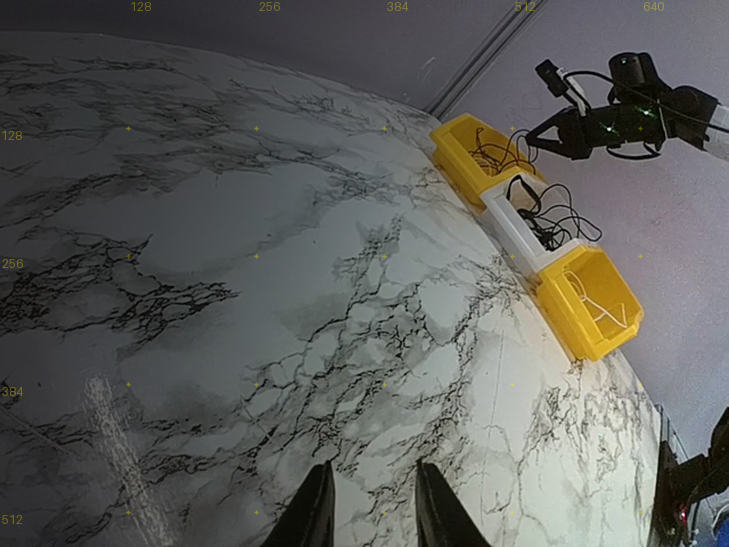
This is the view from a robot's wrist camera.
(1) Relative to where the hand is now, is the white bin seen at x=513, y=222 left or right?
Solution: right
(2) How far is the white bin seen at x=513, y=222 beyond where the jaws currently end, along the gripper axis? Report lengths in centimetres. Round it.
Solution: 36 cm
